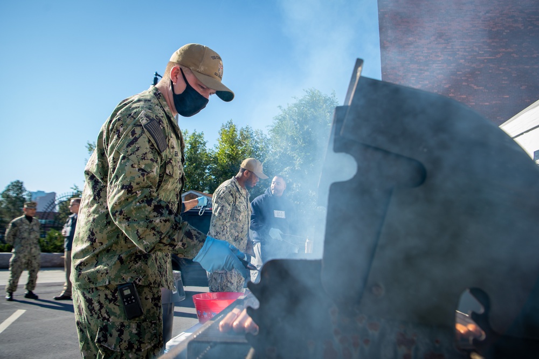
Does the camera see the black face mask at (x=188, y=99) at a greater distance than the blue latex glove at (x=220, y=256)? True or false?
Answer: true
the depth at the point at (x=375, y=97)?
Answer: around 0.87 m
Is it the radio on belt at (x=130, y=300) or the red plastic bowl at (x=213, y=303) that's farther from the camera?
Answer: the red plastic bowl
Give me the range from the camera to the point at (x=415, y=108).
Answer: around 0.87 m
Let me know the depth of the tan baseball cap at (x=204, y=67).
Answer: around 1.47 m
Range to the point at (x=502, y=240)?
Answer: around 0.81 m
